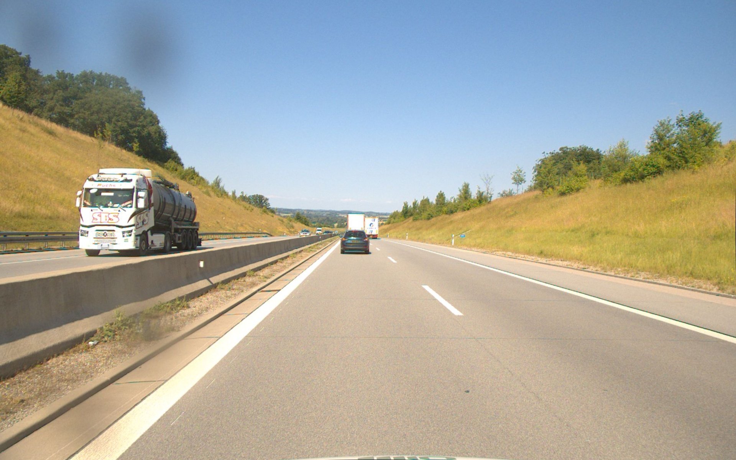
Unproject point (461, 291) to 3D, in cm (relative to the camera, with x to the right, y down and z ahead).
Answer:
(218, 156, 1538)

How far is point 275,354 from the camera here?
7.52 m

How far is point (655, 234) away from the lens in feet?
92.1

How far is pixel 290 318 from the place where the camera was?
10546mm

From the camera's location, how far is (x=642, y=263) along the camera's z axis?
24191 mm

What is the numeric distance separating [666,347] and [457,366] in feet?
10.6

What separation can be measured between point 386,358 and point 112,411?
10.4 ft

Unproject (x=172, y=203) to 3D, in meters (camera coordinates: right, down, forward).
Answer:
(-10.91, -1.16, 33.48)

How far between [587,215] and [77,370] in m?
37.3

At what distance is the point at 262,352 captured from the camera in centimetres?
764

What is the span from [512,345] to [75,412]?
209 inches

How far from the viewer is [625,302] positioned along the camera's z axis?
1352cm

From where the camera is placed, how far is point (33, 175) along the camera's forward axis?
172 ft

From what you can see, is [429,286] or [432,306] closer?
[432,306]

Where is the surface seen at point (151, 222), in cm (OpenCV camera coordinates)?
(-1062, -19, 2951)

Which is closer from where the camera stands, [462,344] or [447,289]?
[462,344]

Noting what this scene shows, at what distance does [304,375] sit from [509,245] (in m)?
40.3

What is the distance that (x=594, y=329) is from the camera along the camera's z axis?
9846 millimetres

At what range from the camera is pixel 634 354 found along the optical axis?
7.82 m

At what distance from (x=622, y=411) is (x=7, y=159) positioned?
58963mm

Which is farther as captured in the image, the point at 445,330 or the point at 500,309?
the point at 500,309

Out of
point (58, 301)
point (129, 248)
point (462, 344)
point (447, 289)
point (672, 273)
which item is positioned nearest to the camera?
point (58, 301)

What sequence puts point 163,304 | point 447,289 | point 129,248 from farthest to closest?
point 129,248
point 447,289
point 163,304
